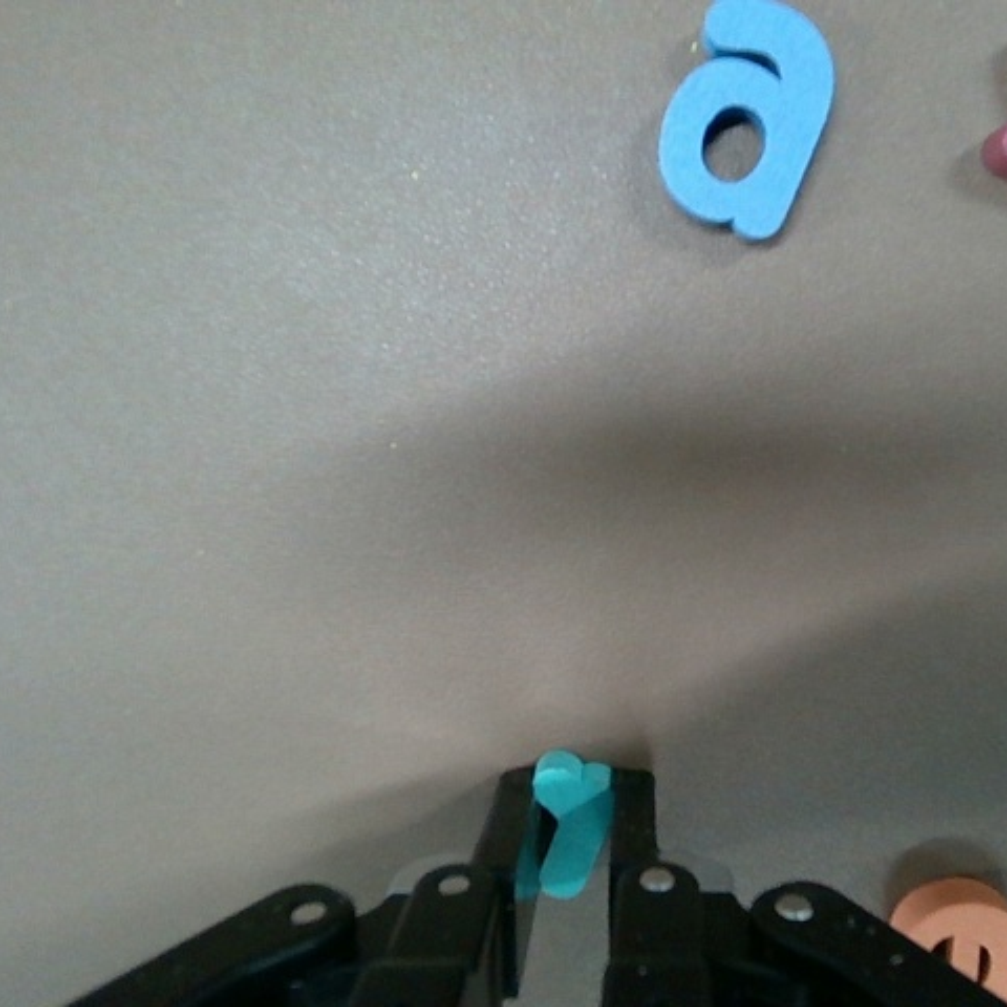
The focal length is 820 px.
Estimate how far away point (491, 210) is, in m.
0.136
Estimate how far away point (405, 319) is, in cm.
14.0
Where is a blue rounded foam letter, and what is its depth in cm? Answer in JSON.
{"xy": [745, 112], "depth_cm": 12.8}
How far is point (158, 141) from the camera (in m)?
0.134
